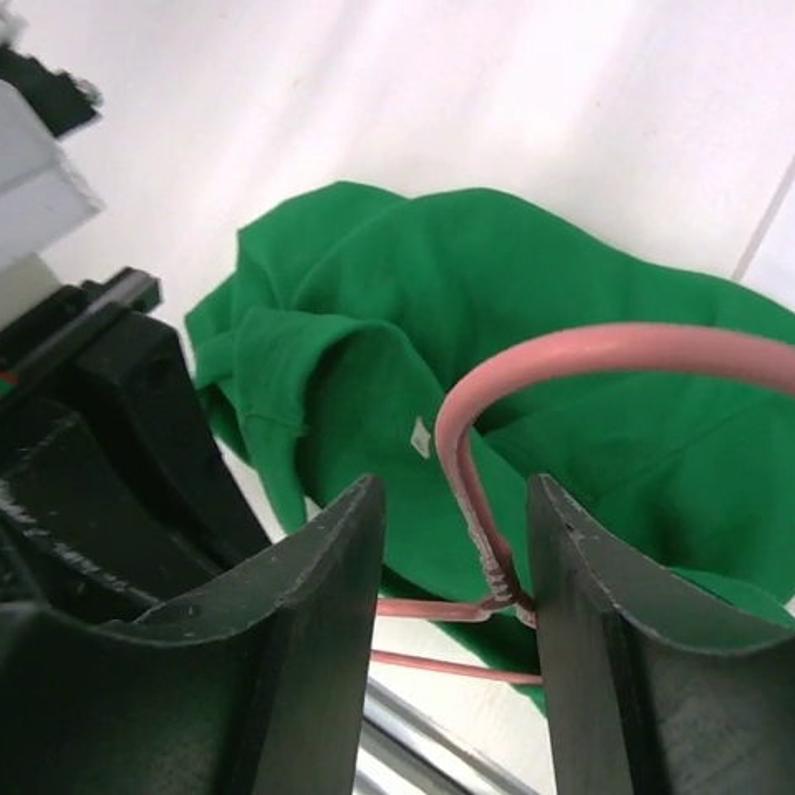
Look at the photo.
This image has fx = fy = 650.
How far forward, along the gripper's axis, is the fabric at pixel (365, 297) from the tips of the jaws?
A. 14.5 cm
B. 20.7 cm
A
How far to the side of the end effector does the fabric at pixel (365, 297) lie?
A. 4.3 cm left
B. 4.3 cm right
A
